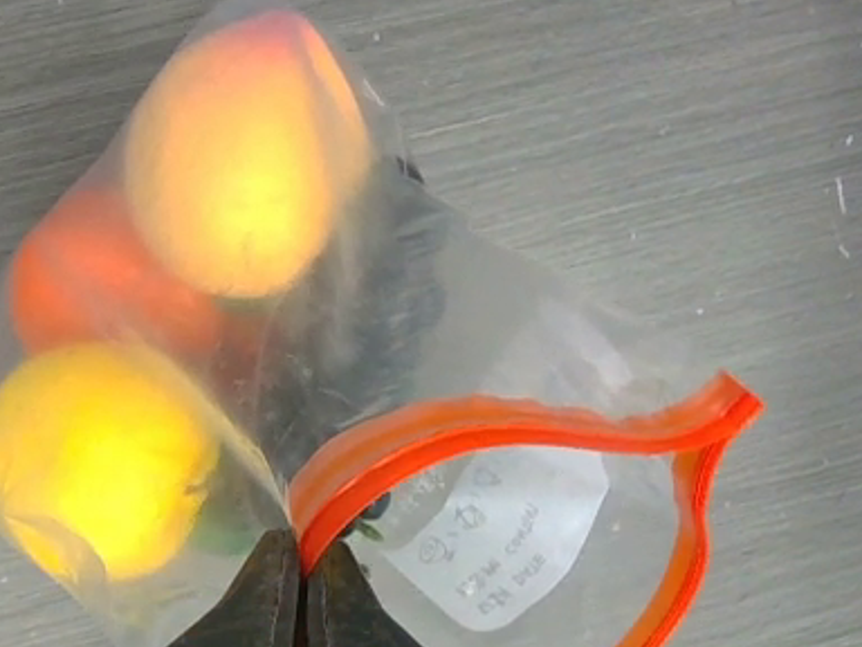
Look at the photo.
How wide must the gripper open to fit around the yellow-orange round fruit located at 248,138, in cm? 9.5
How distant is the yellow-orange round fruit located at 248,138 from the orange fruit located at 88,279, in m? 0.088
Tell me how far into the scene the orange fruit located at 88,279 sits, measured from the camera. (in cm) 36.3
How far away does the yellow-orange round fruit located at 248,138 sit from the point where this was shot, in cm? 36.5
